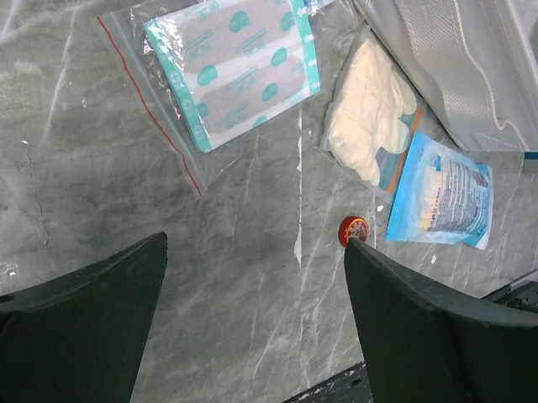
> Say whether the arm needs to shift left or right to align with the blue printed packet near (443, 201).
right
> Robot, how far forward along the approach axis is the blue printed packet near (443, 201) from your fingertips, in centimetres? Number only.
12
